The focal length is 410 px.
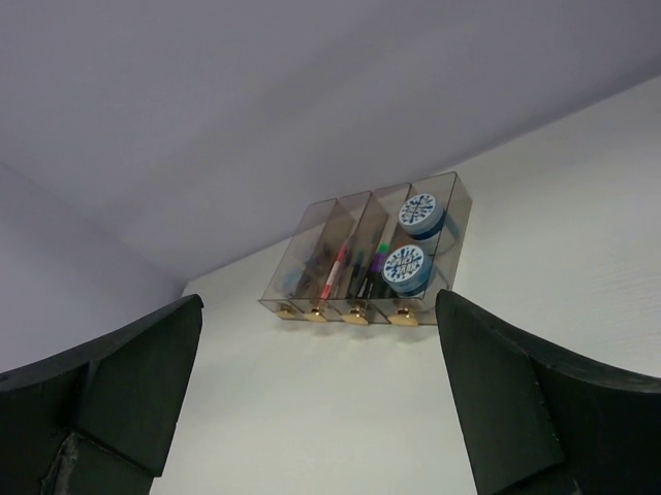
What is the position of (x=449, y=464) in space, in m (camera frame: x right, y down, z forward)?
(0.120, 0.219, 0.413)

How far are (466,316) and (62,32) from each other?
0.779 metres

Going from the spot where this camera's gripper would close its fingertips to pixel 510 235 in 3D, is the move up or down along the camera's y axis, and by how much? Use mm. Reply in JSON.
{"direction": "up", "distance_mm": 39}

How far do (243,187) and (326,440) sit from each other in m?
0.508

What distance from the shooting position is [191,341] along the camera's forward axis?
139mm

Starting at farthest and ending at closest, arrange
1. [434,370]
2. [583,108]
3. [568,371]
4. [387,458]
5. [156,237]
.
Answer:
1. [156,237]
2. [583,108]
3. [434,370]
4. [387,458]
5. [568,371]

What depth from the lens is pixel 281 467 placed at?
0.534 metres

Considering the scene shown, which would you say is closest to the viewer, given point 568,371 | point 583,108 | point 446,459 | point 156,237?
point 568,371

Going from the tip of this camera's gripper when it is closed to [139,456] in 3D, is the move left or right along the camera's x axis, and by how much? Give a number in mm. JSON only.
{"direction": "left", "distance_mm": 43}

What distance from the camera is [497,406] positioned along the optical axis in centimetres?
9.6

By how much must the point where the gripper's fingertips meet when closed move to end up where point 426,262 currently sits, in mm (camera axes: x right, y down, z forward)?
(123, -4, 363)

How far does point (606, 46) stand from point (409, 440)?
0.586 meters

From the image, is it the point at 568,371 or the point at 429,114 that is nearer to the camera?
the point at 568,371

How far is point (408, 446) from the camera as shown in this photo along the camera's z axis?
0.451 m

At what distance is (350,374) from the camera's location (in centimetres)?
56.3

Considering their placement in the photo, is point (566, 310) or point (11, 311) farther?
point (11, 311)

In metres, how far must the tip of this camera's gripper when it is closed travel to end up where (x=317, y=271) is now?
0.560

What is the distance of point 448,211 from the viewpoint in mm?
575

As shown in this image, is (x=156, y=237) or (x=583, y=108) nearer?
(x=583, y=108)

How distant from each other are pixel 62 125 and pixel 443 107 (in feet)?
2.277

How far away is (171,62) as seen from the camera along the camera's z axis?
0.645 metres

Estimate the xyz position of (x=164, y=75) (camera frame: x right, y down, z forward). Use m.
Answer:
(-0.275, -0.287, 0.663)

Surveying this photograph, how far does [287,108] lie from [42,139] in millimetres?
503

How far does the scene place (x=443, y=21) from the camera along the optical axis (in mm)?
558

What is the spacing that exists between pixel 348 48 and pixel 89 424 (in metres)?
0.620

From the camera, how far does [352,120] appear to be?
0.685m

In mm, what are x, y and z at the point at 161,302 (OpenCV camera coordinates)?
(-434, 133, 1033)
